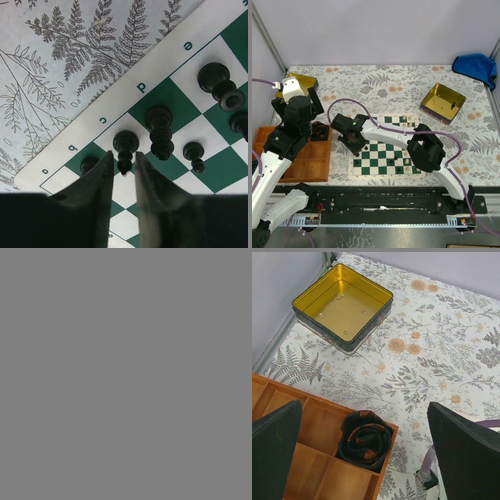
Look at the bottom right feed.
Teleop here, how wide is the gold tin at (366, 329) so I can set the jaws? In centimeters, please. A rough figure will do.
19 centimeters

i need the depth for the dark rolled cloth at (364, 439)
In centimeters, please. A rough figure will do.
38 centimeters

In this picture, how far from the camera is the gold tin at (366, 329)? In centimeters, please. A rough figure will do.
49 centimeters

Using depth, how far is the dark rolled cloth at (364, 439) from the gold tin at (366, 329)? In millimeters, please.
236 millimeters

